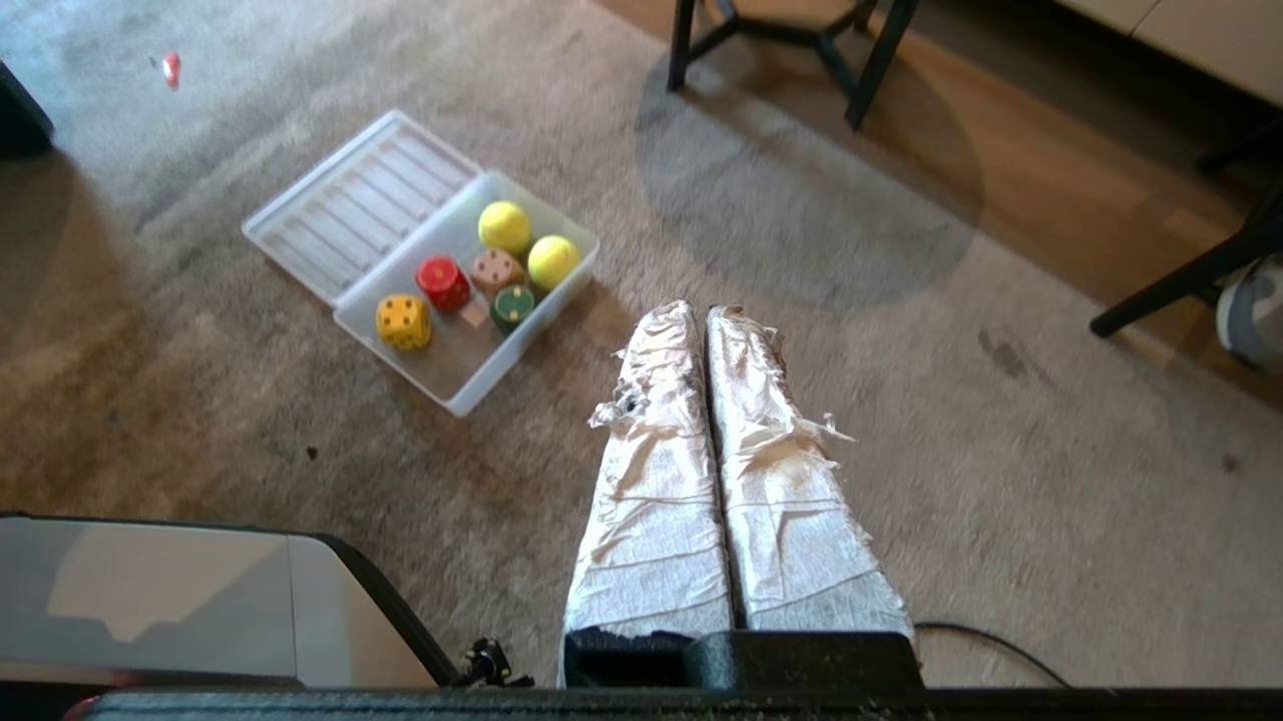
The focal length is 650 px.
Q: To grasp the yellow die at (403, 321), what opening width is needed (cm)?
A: 6.2
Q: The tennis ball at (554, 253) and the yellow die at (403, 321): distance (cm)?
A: 19.5
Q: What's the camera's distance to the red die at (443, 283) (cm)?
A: 77.5
